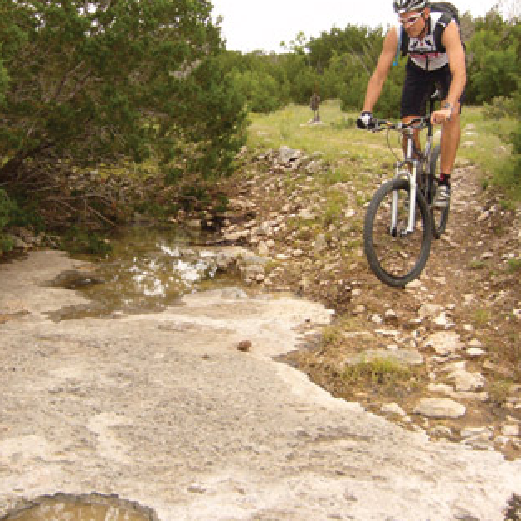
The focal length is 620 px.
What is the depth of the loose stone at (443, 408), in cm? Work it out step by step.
Edge pixels: (413, 409), (466, 409)
Physical size ~ 31.4 cm
Apparent size = 466 - 413 = 53 px
Distance = focal length * physical size / apparent size = 620 * 31.4 / 53 = 367.3 cm
